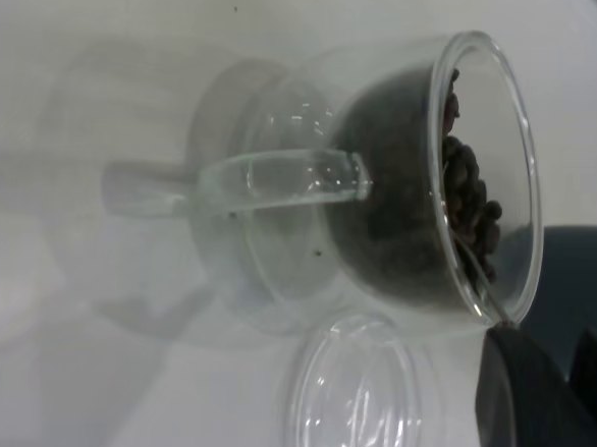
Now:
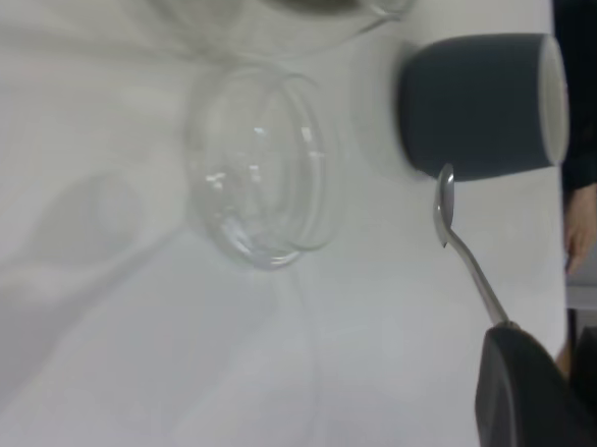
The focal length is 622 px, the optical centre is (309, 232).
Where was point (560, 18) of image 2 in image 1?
out of view
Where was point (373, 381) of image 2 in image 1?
out of view
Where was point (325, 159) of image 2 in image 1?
[422, 380]
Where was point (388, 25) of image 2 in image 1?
hidden
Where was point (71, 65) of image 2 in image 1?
[178, 378]
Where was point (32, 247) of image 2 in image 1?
out of view
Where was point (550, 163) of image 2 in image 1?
out of view
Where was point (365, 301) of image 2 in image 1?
out of view
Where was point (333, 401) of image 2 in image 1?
out of view
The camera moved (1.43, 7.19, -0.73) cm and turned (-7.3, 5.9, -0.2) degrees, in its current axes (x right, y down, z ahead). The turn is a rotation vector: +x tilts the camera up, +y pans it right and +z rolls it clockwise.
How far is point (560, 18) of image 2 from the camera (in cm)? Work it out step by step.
In image 1: out of view, so can't triangulate
Depth by eye ≈ 114.3 cm
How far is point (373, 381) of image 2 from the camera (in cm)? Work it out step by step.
In image 1: out of view, so can't triangulate
Depth by eye ≈ 37.6 cm
